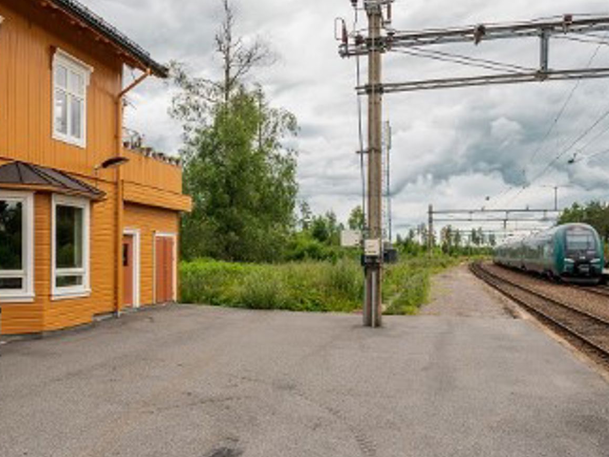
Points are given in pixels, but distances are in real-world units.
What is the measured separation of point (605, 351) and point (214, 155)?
26955 mm

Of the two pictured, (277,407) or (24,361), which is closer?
(277,407)

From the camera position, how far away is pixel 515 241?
5010cm

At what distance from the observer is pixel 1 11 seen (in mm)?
10632

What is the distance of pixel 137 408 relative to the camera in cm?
643

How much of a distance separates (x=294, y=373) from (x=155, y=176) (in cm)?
991

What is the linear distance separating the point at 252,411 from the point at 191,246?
93.7 ft

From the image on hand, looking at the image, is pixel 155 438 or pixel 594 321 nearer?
pixel 155 438

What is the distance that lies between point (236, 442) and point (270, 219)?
103ft

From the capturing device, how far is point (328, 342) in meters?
11.3

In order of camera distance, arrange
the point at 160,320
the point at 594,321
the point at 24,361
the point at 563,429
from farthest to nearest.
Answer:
the point at 594,321 > the point at 160,320 > the point at 24,361 > the point at 563,429

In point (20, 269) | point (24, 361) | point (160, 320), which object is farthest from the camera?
point (160, 320)

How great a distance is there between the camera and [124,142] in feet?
50.0

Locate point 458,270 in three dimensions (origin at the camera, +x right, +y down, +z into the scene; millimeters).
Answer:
(12266, 3390, 50828)

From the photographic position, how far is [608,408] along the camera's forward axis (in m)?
7.30

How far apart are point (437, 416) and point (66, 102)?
32.8 feet

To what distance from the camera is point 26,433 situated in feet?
18.0

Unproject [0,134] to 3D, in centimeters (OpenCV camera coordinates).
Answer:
(-542, -167, 1058)

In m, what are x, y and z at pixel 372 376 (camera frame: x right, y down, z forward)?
(0.91, 2.00, 8.51)

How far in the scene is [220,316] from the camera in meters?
15.0

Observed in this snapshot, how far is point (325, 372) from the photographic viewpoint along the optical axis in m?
8.67

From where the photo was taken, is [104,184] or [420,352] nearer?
[420,352]

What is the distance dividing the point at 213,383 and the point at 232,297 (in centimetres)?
1052
